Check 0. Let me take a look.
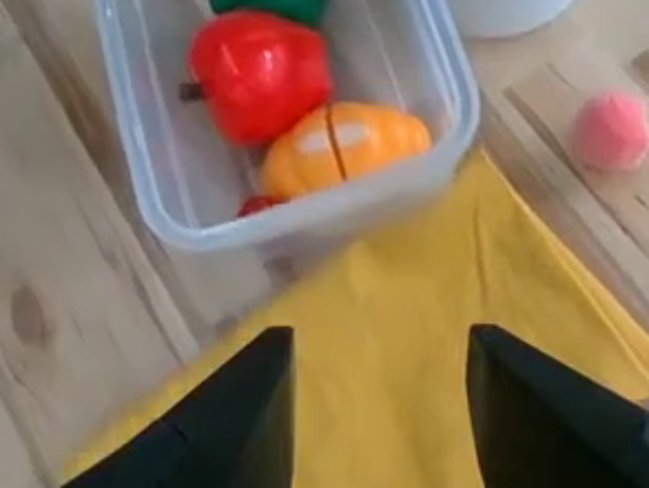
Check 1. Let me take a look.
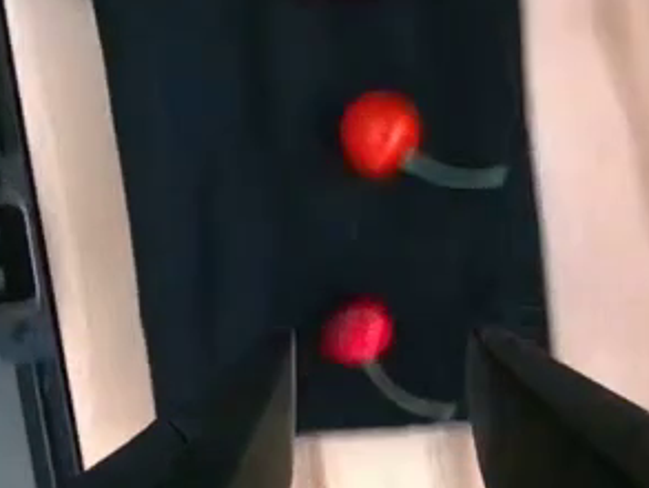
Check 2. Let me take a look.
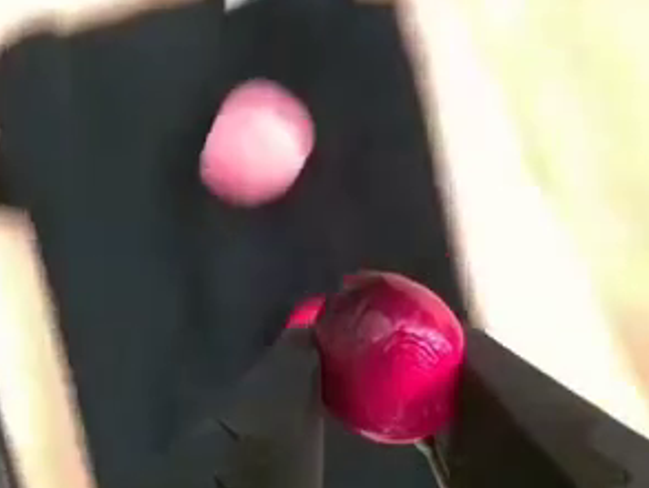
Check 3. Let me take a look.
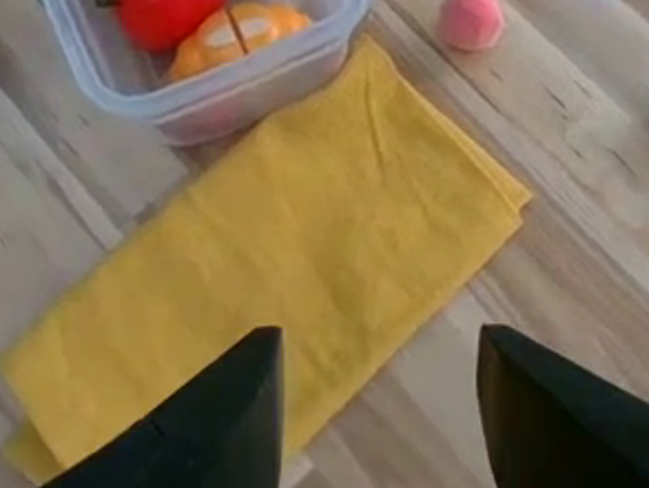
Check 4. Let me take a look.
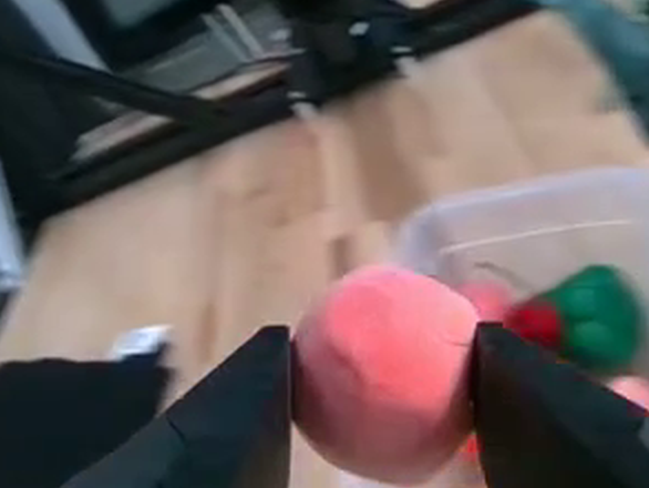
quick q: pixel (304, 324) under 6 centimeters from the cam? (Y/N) N.
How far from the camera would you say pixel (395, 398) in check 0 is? Approx. 29.0 centimeters.
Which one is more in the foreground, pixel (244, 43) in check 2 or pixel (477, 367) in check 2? Pixel (477, 367) in check 2.
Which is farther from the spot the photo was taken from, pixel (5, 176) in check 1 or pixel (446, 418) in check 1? Pixel (5, 176) in check 1.
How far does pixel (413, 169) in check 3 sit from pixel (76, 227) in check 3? Approx. 16.4 centimeters.
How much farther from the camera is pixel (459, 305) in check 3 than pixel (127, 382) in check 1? 6.0 centimeters.
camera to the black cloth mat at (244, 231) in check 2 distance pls Approx. 24.6 centimeters.
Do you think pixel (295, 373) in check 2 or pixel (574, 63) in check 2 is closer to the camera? Pixel (295, 373) in check 2.
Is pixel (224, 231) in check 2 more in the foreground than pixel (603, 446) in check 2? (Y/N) N.
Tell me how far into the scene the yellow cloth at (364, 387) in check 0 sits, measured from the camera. Approx. 29.3 centimeters.
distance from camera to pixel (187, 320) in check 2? Approx. 24.5 centimeters.
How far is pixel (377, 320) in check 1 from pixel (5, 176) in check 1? Approx. 15.7 centimeters.
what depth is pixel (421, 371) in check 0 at Approx. 29.0 centimeters.
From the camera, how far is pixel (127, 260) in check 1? Approx. 27.1 centimeters.
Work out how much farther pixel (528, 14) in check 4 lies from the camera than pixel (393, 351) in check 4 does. Approx. 56.5 centimeters.
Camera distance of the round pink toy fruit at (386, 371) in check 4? Approx. 9.6 centimeters.
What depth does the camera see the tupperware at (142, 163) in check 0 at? Approx. 25.6 centimeters.
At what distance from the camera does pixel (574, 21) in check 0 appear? Approx. 32.3 centimeters.
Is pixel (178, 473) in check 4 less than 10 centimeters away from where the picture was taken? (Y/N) Y.
